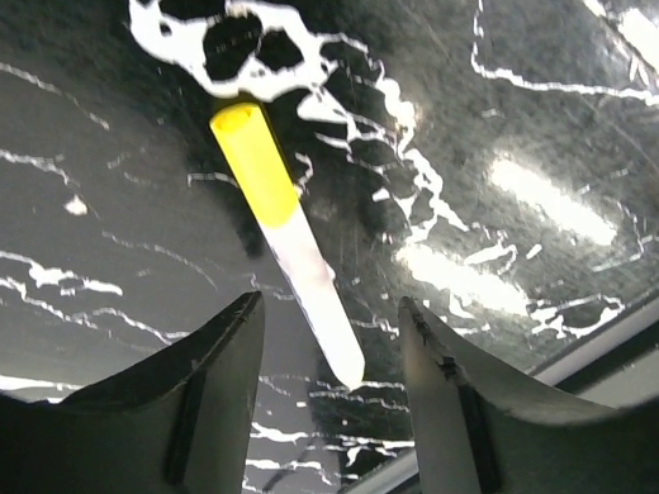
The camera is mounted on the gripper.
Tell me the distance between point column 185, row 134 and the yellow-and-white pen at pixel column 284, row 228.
The segment joining point column 185, row 134 and the yellow-and-white pen at pixel column 284, row 228 has a length of 3.5 cm.
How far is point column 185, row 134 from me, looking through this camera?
The depth at point column 185, row 134 is 12.2 cm.
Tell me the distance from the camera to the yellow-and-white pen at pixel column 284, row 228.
Relative to the camera, the yellow-and-white pen at pixel column 284, row 228 sits at a depth of 13.6 cm.
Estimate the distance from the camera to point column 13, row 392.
Along the camera's viewing axis, point column 13, row 392 is 19.2 cm out.
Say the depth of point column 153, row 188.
From the look of it, point column 153, row 188 is 13.2 cm from the camera.
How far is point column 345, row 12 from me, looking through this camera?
The distance from the camera to point column 345, row 12 is 10.5 cm.
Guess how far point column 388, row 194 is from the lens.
Looking through the camera, point column 388, row 194 is about 14.2 cm away.
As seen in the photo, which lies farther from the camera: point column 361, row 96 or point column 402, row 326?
Checking point column 361, row 96 against point column 402, row 326, the farther from the camera turns out to be point column 402, row 326.
